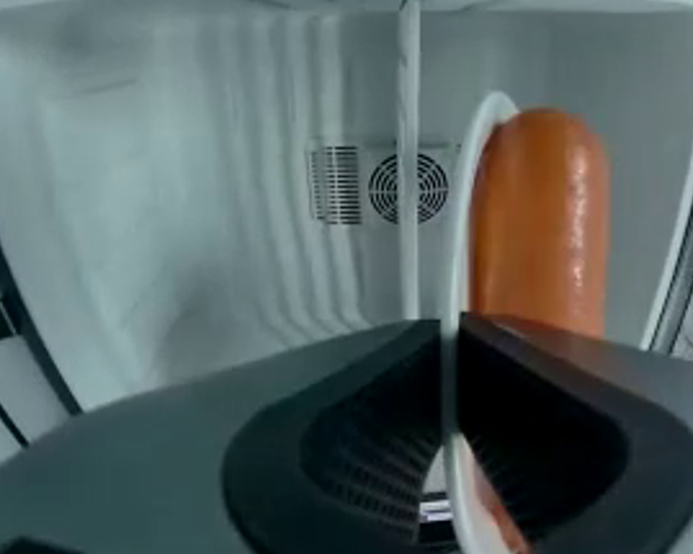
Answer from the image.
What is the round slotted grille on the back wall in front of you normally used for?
It normally lets air flow through the wall while covering the opening behind it.
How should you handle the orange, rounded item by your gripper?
Hold it with a gentle, steady grip so that it isn't squashed and doesn't slip.
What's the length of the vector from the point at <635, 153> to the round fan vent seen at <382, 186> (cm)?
23.7 centimetres
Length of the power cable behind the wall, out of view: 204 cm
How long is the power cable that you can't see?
It is 204 cm long.
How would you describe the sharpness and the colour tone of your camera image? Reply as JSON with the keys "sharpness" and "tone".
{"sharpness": "slightly soft", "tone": "cool, greenish-grey"}
